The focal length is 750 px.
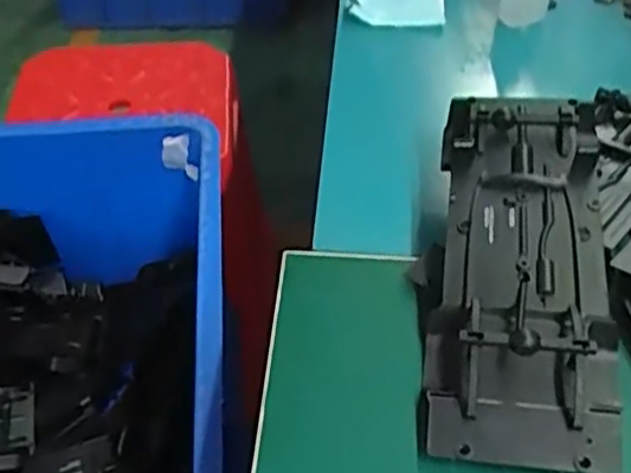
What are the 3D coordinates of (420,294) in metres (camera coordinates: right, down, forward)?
(0.049, 0.027, 0.352)

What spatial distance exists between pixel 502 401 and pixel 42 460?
1.938 ft

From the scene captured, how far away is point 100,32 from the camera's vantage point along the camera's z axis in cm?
180.9

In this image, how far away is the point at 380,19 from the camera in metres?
0.538

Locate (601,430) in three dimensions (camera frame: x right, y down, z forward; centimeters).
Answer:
(10.9, 7.4, 28.6)

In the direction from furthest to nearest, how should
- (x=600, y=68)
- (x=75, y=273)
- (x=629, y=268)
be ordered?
(x=75, y=273), (x=600, y=68), (x=629, y=268)

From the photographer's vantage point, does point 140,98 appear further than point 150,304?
Yes

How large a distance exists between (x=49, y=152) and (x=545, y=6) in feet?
1.503

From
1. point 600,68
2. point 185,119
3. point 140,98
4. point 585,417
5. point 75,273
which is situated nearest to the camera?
point 585,417

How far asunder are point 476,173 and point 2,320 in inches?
21.71

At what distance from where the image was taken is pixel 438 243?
0.358m

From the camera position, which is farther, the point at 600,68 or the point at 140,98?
the point at 140,98

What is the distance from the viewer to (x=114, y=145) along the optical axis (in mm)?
715

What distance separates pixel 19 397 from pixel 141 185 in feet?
0.760

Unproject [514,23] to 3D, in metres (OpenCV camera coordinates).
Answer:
(0.142, -0.152, 0.536)

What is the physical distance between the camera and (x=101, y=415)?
0.803m

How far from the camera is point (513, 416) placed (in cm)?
29.6

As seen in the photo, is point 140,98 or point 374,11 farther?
point 140,98

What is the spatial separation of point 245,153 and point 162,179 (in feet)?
0.959

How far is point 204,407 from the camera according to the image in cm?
50.3

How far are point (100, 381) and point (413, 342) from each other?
535mm

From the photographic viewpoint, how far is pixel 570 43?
553mm

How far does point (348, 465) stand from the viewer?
0.292 meters
